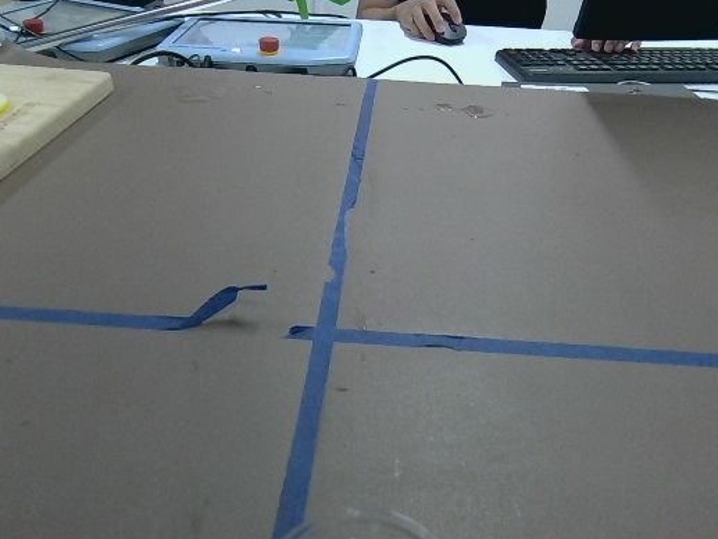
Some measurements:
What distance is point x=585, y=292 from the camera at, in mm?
around 356mm
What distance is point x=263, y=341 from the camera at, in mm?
around 312mm
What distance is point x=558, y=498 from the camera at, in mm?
around 242mm
